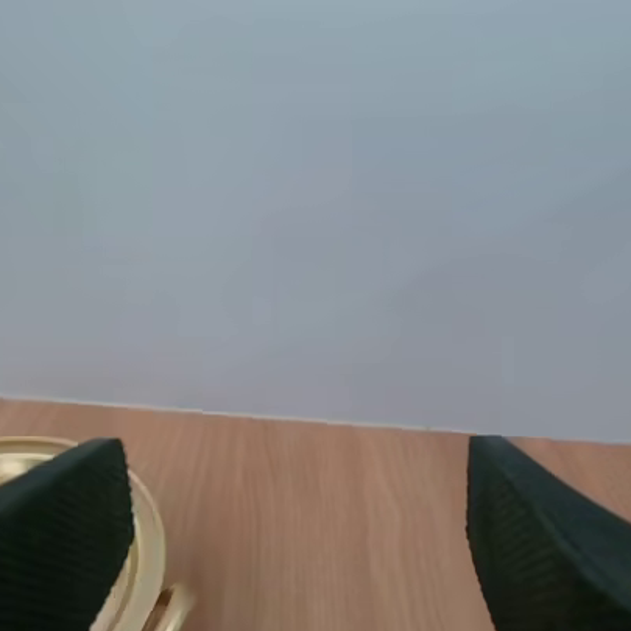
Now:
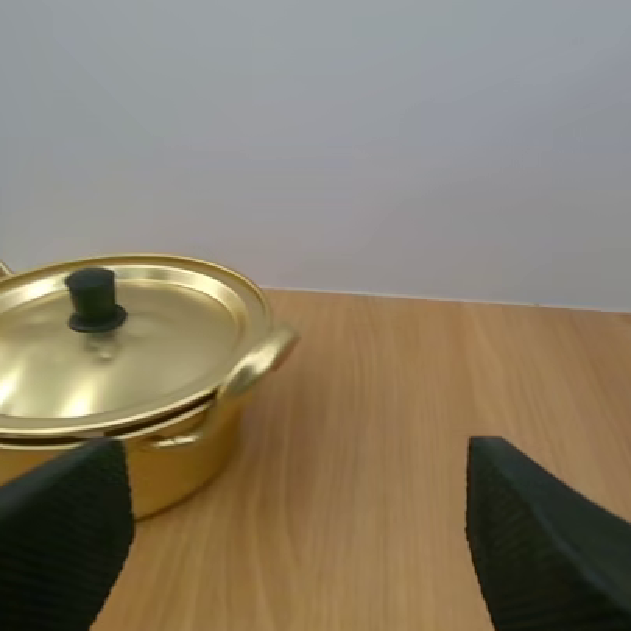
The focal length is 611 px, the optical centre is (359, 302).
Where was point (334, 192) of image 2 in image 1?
[232, 325]
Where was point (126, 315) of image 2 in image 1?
hidden
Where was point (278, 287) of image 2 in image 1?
[171, 407]
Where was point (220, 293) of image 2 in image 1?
hidden
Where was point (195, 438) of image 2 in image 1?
out of view
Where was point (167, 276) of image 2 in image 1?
hidden
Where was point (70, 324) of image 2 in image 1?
out of view
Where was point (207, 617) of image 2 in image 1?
out of view
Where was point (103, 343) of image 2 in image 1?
out of view
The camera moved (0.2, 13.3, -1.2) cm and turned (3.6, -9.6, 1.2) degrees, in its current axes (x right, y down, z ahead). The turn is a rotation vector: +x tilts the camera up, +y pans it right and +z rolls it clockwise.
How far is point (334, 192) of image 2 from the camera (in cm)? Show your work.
In image 1: (232, 325)
Lens distortion: small
With the camera's turn undone = (232, 325) rotated by (-3.6, 9.6, -1.2) degrees = (337, 364)
Parallax in y = 364 − 192 = 172 px
Pixels from centre = 364 − 302 = 62 px
Depth = (focal length × move down − pixels from centre × move ahead) / parallax = (611 × 13.3 − 62 × (-1.2)) / 172 = (8126.3 − (-74.4)) / 172 = 8200.7 / 172 = 47.7 cm
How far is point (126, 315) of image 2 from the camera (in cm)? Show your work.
In image 1: hidden, so can't triangulate
Depth ≈ 31.7 cm
